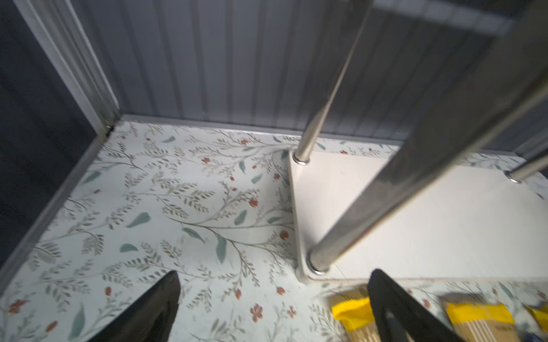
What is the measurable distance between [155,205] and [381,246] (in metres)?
0.339

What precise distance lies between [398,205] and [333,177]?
0.692 ft

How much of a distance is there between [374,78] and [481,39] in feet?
0.650

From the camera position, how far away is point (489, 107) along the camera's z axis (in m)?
0.067

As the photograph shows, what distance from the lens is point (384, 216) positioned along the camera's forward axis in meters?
0.122

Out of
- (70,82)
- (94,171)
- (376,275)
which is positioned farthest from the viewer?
(70,82)

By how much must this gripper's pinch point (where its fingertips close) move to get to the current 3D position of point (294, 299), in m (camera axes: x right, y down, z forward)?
(0.028, 0.113, 0.166)

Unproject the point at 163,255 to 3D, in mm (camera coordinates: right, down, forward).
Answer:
(-154, 110, 266)

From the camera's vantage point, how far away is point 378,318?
0.285 feet

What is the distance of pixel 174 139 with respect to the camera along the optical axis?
398 millimetres

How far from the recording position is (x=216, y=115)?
0.473 meters

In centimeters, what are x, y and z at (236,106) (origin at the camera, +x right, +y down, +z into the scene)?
(-9.0, -14.2, 45.6)

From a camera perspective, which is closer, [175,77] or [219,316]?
[219,316]

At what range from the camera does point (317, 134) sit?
0.283 m

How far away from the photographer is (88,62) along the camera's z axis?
358 mm

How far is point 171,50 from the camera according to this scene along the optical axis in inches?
14.33

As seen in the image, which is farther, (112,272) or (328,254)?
(112,272)

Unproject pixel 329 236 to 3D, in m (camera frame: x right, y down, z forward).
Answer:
(0.052, 0.058, 0.181)

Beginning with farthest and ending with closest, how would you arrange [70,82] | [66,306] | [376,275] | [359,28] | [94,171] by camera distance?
[70,82] → [94,171] → [66,306] → [359,28] → [376,275]

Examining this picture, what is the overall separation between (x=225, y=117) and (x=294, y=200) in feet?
0.969

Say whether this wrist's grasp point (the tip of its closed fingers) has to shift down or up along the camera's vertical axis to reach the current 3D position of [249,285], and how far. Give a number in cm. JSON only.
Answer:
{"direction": "down", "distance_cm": 9.6}

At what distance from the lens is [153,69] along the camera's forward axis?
38.5cm

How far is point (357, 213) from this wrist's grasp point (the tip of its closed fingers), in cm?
8.1

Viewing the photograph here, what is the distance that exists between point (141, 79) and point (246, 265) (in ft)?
1.323

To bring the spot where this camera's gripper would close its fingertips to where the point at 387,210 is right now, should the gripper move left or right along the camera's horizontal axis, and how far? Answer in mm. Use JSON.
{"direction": "right", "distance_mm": 70}

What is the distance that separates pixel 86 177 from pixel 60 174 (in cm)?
5.5

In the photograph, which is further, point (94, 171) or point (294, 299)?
point (94, 171)
